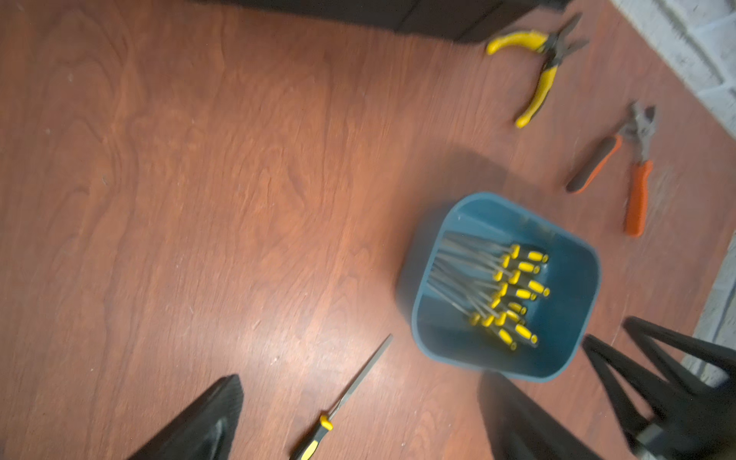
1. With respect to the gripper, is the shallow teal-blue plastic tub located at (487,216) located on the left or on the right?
That's right.
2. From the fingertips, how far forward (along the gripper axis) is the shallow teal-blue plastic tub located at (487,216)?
About 23.1 cm.
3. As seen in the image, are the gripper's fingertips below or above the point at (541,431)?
In the image, the gripper's fingertips are above the point at (541,431).
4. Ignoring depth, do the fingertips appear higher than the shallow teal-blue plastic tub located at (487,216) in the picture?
No.
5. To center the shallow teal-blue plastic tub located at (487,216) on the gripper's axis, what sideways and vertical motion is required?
Move the gripper 15.4 cm right and 3.4 cm down.
